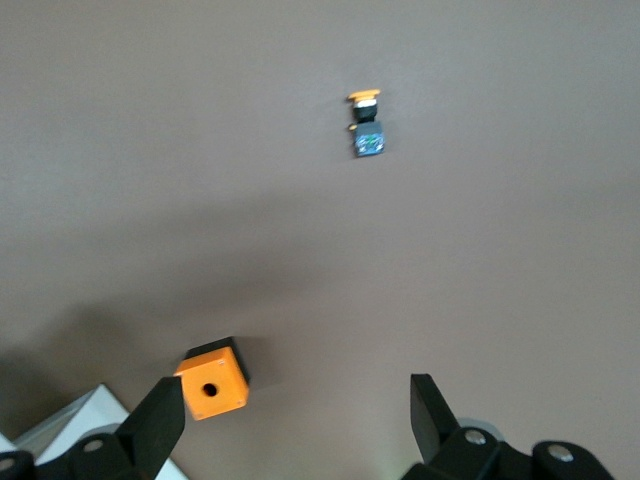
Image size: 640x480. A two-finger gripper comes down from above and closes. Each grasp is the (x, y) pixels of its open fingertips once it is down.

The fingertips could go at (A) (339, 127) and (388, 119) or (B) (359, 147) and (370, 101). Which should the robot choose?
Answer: A

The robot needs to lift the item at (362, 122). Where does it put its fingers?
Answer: [[342, 127], [386, 121]]

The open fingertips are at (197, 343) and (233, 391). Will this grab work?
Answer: No

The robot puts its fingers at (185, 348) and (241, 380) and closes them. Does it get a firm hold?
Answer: No

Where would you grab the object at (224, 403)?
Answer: [[186, 376], [248, 365]]

